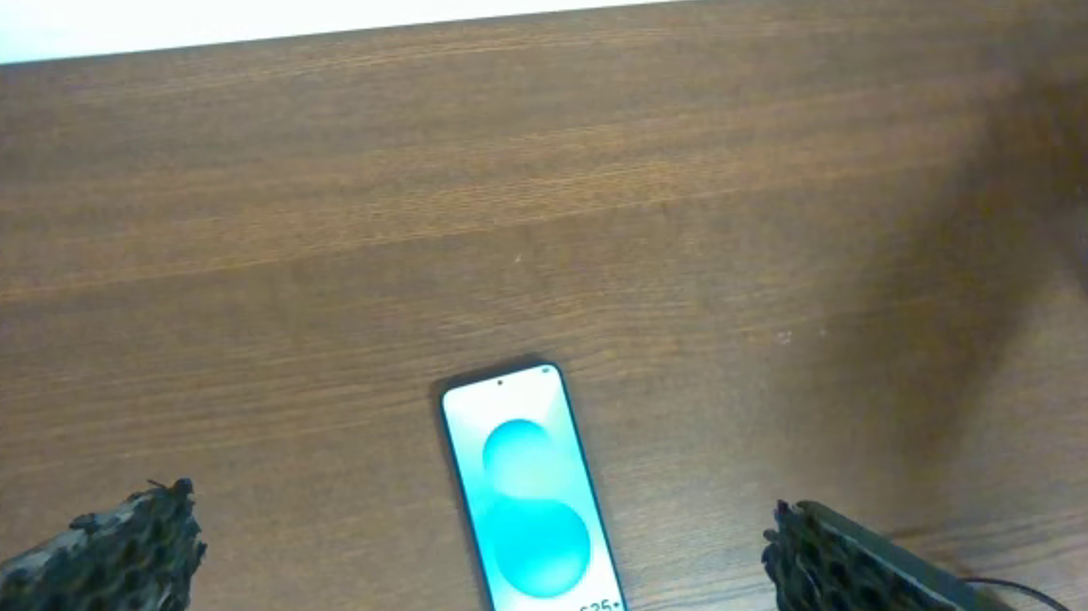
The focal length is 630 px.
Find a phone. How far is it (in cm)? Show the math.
Pixel: (508, 419)
Endpoints: (472, 526), (594, 493)
Apparent size = √((594 - 472)² + (526 - 493)²) = 126 px
Actual size ≈ 7.4 cm
Distance from the camera = focal length × actual size / apparent size = 630 × 7.4 / 126 = 37.0 cm
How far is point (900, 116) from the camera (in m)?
0.452
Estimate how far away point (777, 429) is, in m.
0.398
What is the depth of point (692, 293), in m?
0.408
